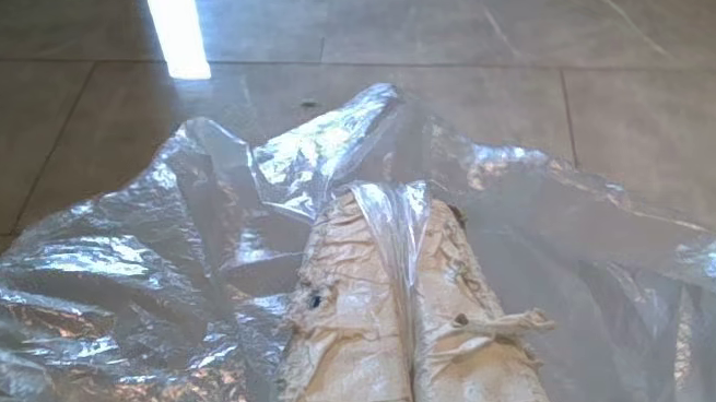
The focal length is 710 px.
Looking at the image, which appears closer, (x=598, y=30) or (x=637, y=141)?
(x=637, y=141)

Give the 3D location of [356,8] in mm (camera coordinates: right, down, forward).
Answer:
(-5, -366, 1377)

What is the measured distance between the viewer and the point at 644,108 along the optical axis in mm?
1160

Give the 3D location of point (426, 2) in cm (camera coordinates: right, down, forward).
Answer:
(12.8, -37.5, 138.1)

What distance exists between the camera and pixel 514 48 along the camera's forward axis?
127.4cm

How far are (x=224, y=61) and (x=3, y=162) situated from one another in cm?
41.0

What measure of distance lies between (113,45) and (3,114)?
24.1cm

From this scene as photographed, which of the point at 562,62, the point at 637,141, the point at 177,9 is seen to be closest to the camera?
the point at 637,141

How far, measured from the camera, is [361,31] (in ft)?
4.349

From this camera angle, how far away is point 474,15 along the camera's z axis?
53.04 inches

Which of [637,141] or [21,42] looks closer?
[637,141]

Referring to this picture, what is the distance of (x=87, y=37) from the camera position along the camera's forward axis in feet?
4.408

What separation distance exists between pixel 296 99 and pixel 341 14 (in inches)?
10.22

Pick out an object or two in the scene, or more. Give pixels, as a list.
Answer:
- trash bag [86, 373]

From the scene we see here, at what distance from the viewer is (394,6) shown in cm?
137.9

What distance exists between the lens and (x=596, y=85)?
120.2 cm

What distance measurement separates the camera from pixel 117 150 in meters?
1.125

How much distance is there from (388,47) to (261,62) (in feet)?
0.748
